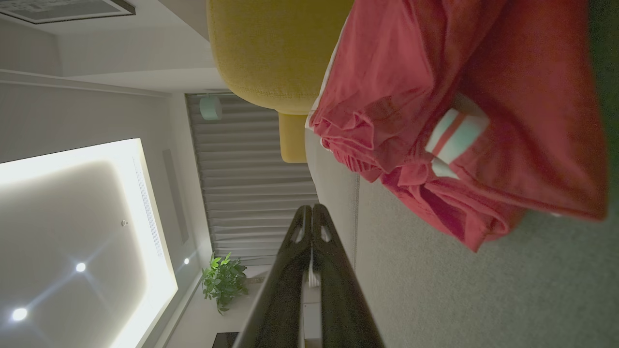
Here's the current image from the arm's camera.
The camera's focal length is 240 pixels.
Estimate the camera's range to the spot at pixel [87, 294]. Use a full sentence. Answer: The camera sees the spot at pixel [87, 294] at a depth of 208.8 centimeters.
Along the optical axis, what's the offset from the spot at pixel [47, 252] to the spot at pixel [162, 203]? Use a full sentence. Answer: The spot at pixel [162, 203] is more remote from the camera than the spot at pixel [47, 252] by 164.5 centimeters.
the depth at the spot at pixel [443, 193]? Tell me briefly. Answer: The spot at pixel [443, 193] sits 15.6 centimeters from the camera.
